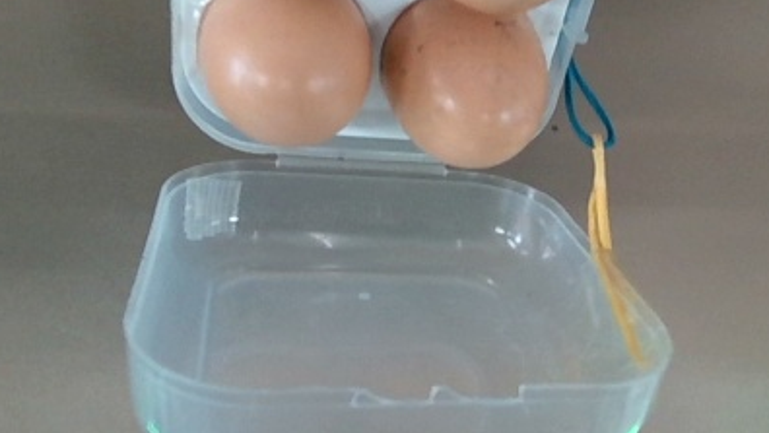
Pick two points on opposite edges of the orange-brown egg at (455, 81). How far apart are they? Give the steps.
Physical size ≈ 4.2 cm
Endpoints: (382, 61), (545, 106)
Apparent size = √((545 - 382)² + (106 - 61)²) = 169 px
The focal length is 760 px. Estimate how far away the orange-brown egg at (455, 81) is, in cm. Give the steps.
Depth = focal length × physical size / apparent size = 760 × 4.2 / 169 = 18.9 cm
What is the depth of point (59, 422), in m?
0.302
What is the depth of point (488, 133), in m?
0.183
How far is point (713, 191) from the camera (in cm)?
29.2
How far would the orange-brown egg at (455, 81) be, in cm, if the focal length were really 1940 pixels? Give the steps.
Depth = focal length × physical size / apparent size = 1940 × 4.2 / 169 = 48.2 cm
